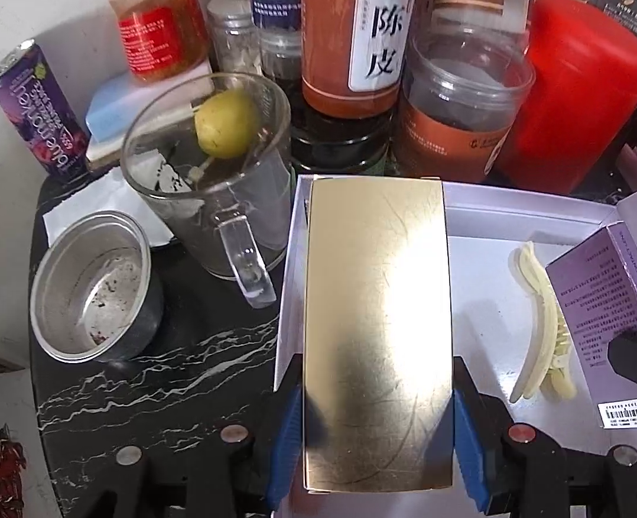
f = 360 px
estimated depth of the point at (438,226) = 107 mm
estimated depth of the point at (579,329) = 135 mm
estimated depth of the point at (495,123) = 194 mm
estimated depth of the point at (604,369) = 125 mm
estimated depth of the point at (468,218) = 224 mm
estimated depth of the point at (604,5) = 171 mm
